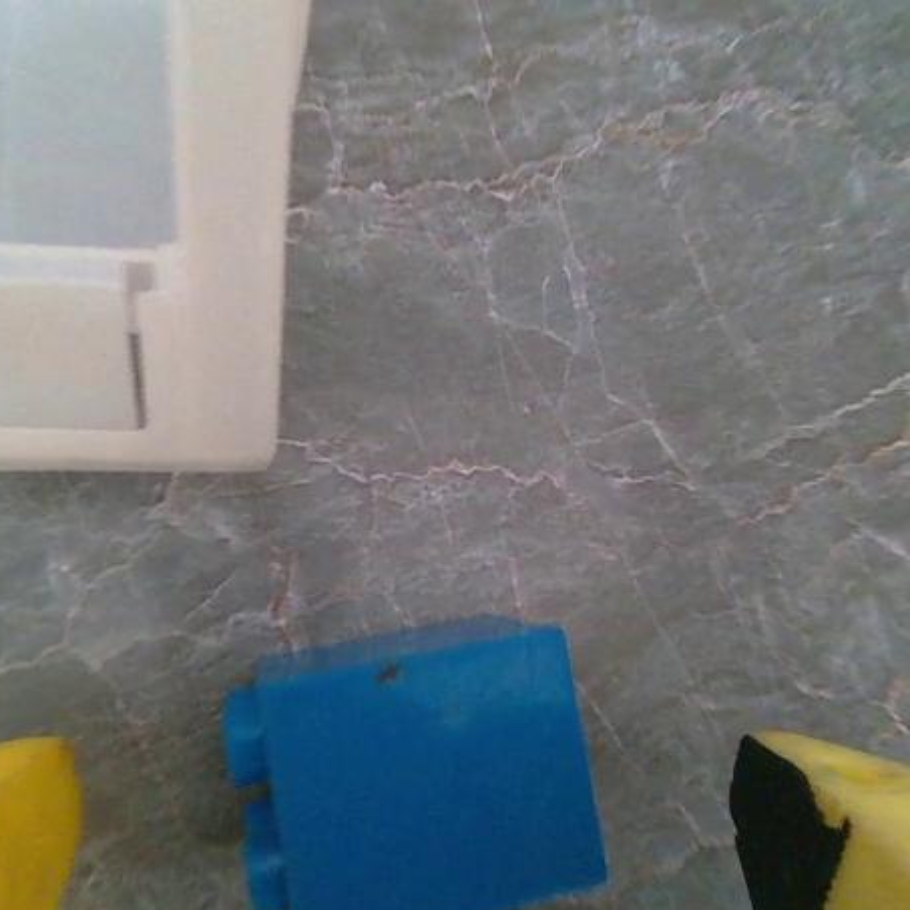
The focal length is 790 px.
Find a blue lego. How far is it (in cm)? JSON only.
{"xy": [420, 754], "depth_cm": 9.3}
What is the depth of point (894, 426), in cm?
14.6
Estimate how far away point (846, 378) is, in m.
0.146
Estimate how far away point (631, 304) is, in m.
0.140
